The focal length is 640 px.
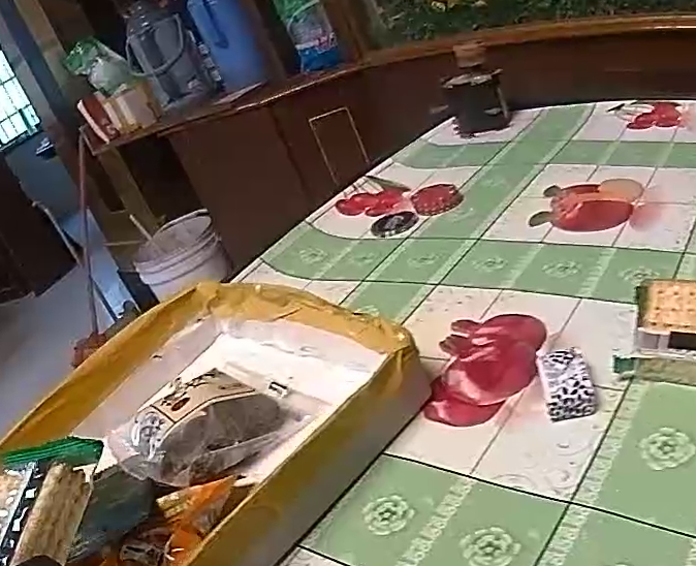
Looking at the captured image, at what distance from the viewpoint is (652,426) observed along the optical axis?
0.789 feet

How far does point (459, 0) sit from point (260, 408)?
1266mm

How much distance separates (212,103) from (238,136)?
0.436 ft

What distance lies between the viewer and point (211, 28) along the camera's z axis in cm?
162.4

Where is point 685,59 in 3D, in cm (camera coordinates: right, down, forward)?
(63.1, -46.8, 105.2)

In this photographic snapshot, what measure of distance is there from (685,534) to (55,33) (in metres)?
2.239

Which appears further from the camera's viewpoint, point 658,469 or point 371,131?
point 371,131

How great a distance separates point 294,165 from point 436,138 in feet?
3.202

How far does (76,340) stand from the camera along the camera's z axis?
2659 mm

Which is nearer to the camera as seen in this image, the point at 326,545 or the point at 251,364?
the point at 326,545

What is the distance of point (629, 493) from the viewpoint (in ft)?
0.709

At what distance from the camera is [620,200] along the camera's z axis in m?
0.421

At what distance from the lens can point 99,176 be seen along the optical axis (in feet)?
7.357

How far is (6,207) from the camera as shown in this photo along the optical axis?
347.8cm

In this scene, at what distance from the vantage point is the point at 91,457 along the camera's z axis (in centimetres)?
21.9

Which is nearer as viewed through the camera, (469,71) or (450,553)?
(450,553)

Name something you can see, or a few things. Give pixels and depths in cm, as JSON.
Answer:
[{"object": "green fruit-print tablecloth", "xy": [667, 564], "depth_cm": 18.3}]

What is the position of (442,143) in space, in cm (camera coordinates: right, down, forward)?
(9.5, -14.6, 64.0)
